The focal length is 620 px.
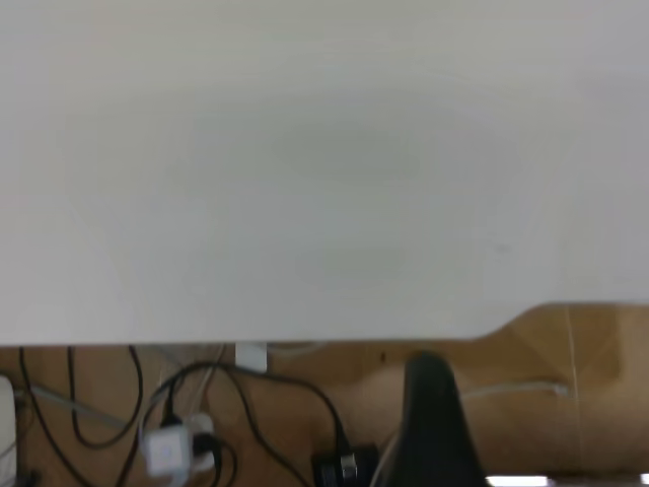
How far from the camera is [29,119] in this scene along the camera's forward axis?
477 mm

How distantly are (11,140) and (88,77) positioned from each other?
0.245 ft

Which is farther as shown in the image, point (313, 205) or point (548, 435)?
point (548, 435)

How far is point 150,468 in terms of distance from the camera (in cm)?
141.7

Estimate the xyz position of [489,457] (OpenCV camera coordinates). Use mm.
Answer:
(360, 472, 1430)

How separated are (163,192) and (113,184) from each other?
3.9cm

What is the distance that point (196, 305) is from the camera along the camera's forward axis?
0.44 m

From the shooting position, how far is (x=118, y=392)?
1559 mm

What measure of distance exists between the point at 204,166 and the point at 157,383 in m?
1.19

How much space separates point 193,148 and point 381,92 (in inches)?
5.83

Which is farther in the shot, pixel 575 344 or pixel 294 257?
pixel 575 344

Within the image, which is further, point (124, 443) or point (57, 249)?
point (124, 443)

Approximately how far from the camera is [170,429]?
1436 millimetres

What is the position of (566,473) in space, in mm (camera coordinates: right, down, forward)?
(530, 503, 1416)

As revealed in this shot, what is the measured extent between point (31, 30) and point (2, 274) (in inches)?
7.62

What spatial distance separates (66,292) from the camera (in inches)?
17.68

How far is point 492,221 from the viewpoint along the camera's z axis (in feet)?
1.46

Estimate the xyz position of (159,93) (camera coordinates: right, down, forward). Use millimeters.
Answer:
(-131, -120, 477)

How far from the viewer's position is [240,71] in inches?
18.82

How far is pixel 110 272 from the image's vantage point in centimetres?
45.1

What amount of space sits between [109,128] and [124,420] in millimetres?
1235
